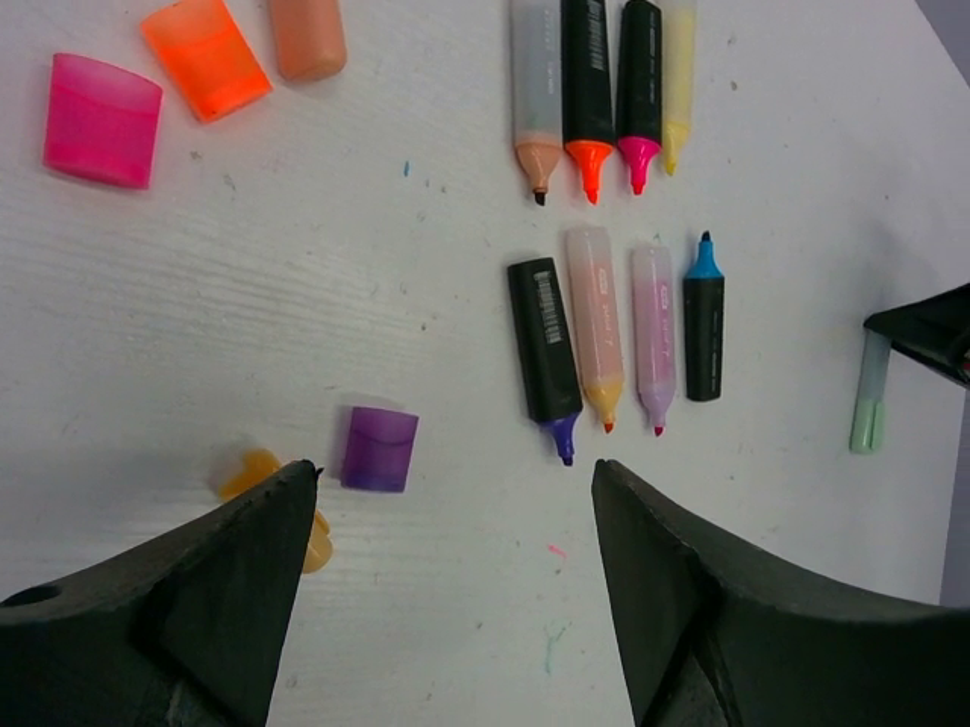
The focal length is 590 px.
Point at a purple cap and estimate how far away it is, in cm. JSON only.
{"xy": [382, 435], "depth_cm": 22.1}
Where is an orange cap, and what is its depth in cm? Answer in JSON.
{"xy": [193, 37], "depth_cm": 17.5}
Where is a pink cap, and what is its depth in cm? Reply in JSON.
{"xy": [102, 112], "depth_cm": 16.4}
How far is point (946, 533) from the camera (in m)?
0.664
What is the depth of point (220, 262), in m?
0.196
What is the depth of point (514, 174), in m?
0.267
